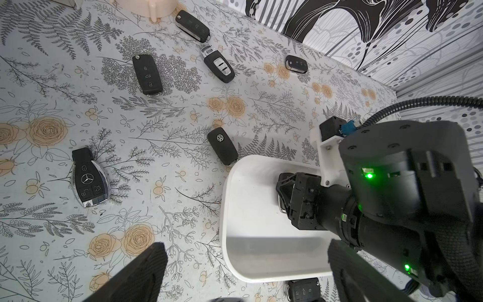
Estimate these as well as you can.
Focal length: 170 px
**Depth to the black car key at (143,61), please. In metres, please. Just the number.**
0.281

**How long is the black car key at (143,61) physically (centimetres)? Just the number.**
6.8

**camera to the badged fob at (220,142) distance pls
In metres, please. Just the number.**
0.302

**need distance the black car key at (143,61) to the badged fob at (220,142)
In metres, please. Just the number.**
0.178

